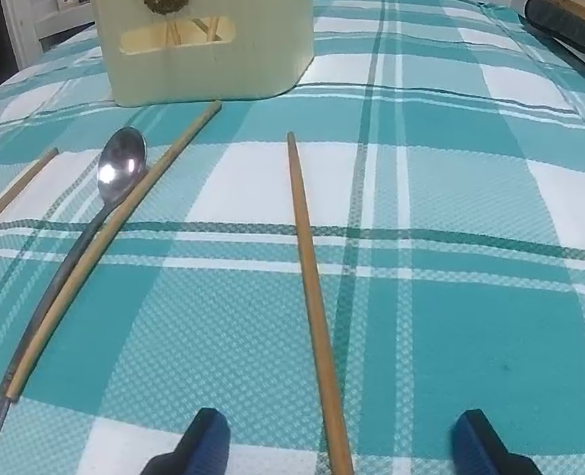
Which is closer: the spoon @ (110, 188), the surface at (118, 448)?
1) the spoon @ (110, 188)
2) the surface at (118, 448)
2)
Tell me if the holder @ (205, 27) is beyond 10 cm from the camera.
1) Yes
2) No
1)
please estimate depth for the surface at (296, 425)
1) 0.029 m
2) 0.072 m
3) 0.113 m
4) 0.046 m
3)
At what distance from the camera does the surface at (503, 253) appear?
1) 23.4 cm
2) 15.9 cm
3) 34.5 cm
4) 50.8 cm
2)
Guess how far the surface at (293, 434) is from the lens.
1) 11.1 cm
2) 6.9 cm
1)
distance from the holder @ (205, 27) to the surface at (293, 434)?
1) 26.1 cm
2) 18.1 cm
1)
